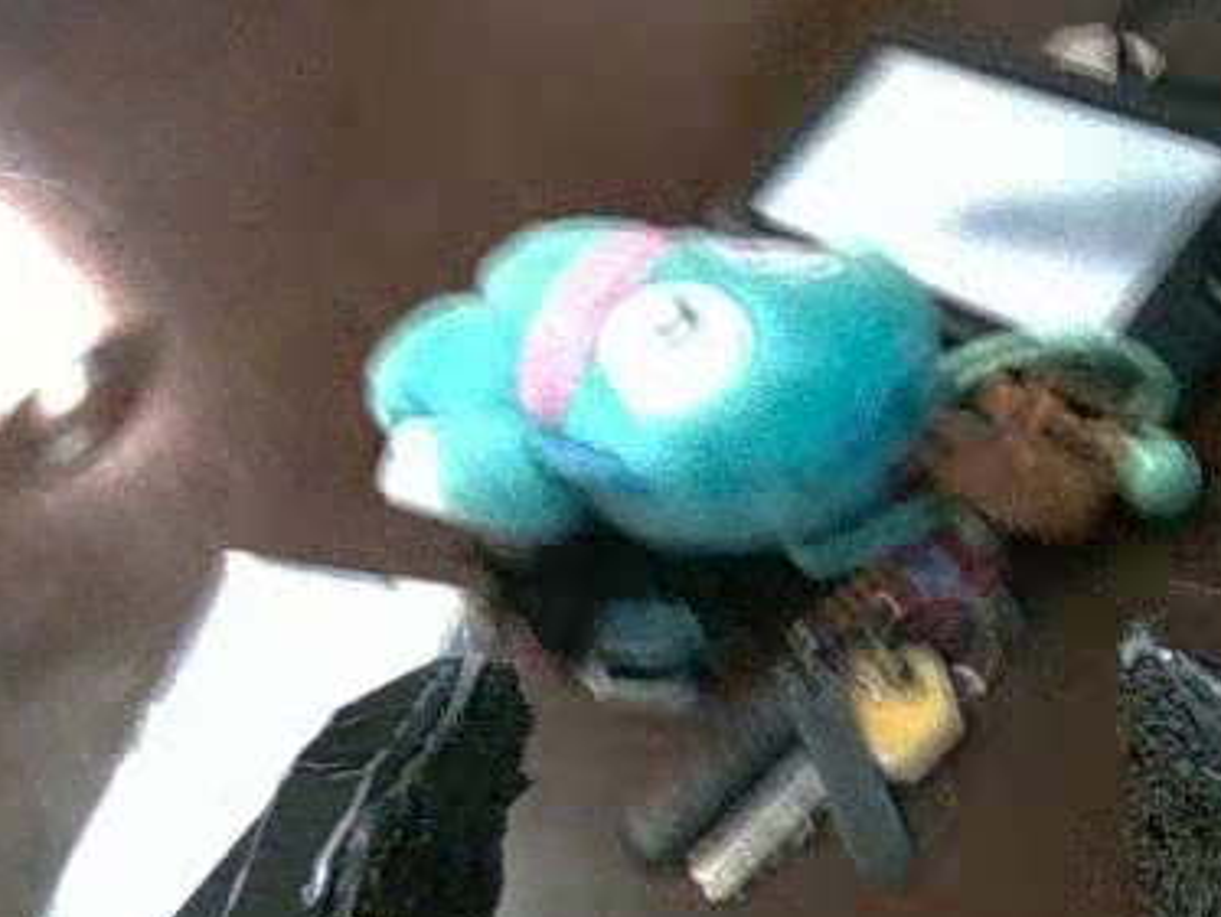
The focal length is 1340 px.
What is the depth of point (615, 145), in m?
0.328
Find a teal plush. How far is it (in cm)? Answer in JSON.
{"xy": [700, 389], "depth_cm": 21.5}
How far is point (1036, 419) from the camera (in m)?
0.228
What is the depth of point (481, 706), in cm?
10.1
